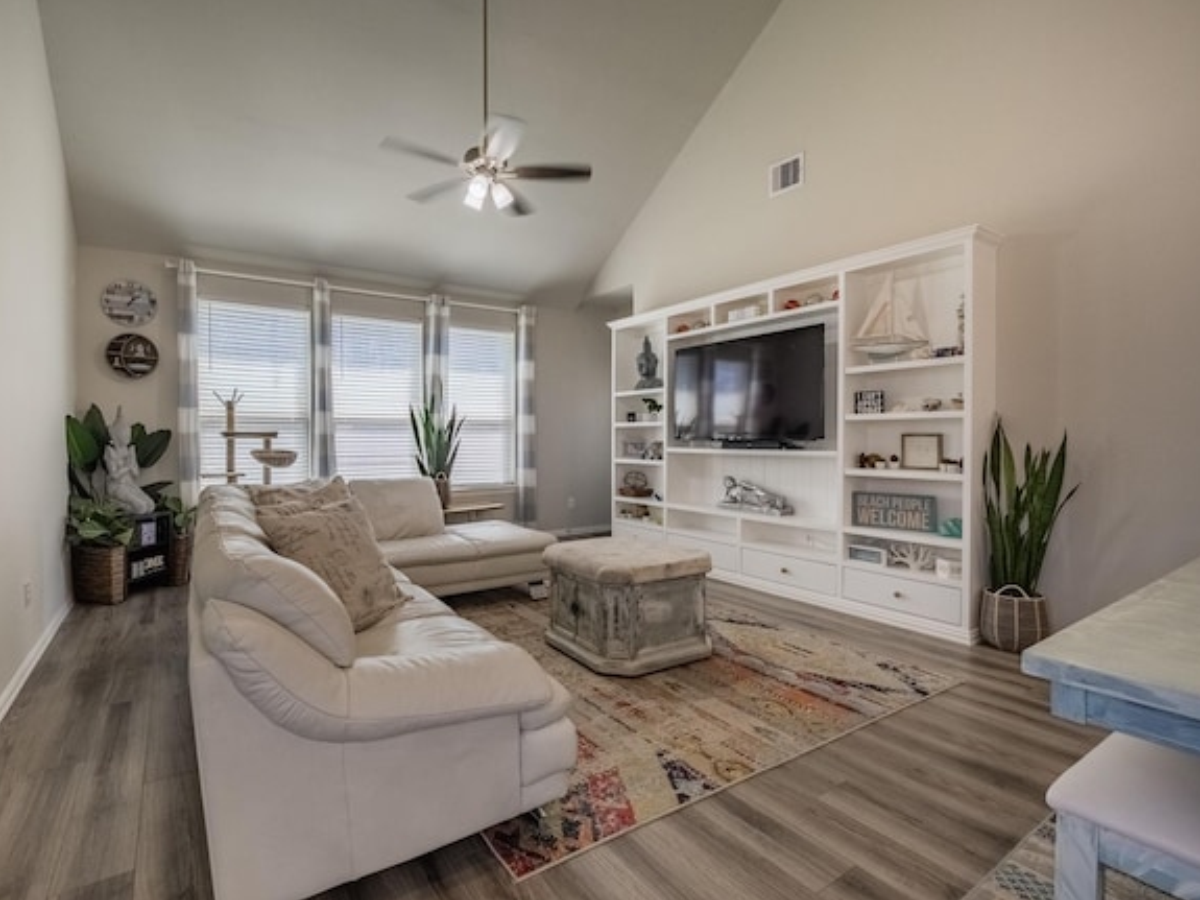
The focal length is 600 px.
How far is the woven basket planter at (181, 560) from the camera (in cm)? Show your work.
Endpoints: (181, 533), (177, 586)
Real size ≈ 39.8 cm
Size in pixels = √((181 − 177)² + (586 − 533)²) = 53 px
Depth = focal length × real size / size in pixels = 600 × 39.8 / 53 = 450.6 cm
